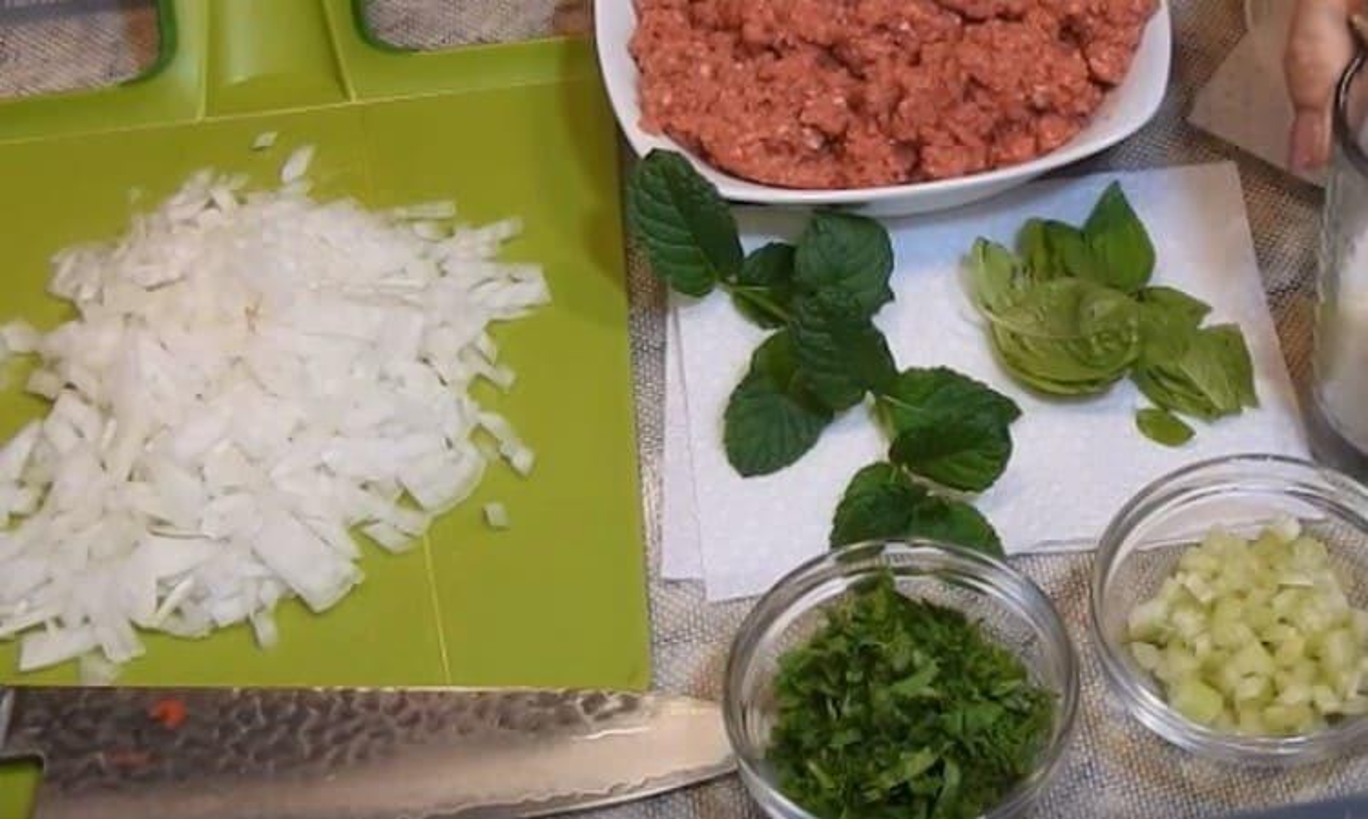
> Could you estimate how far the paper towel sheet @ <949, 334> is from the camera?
106.4 cm.
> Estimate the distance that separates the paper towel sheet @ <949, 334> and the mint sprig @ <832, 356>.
6.6 cm.
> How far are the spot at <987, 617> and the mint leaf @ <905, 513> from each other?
4.2 cm.
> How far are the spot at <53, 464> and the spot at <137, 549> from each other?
5.5 cm.
